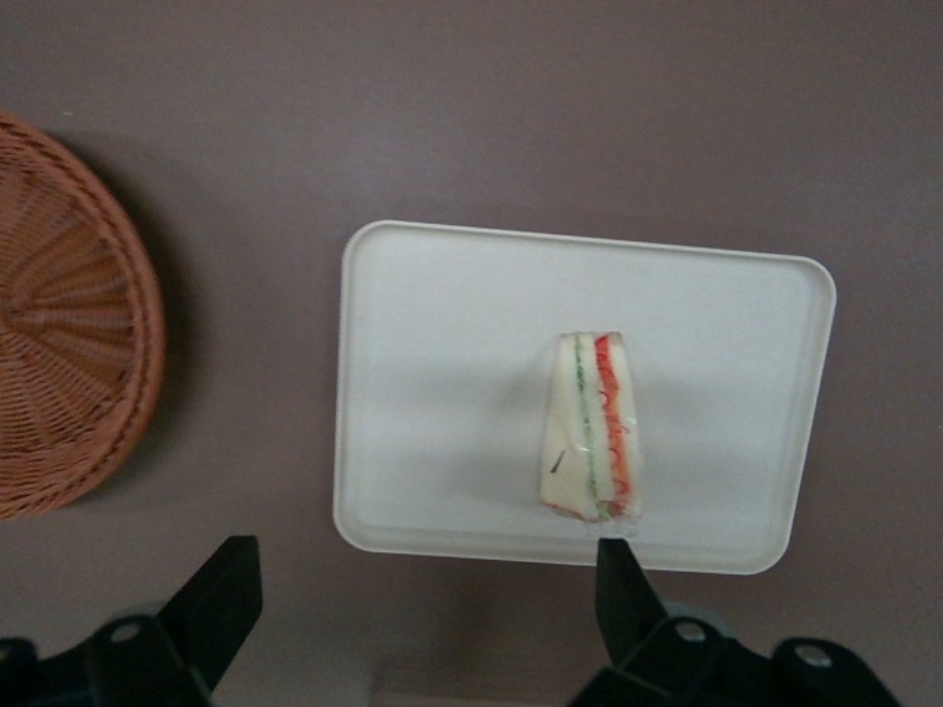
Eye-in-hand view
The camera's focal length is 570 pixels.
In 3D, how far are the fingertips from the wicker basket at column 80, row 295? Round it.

16 in

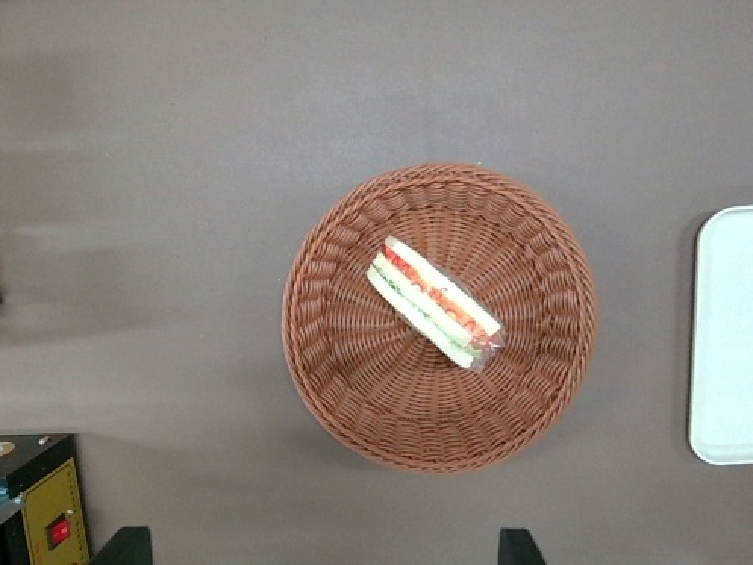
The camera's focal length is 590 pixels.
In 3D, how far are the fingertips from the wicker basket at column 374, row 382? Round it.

18 in

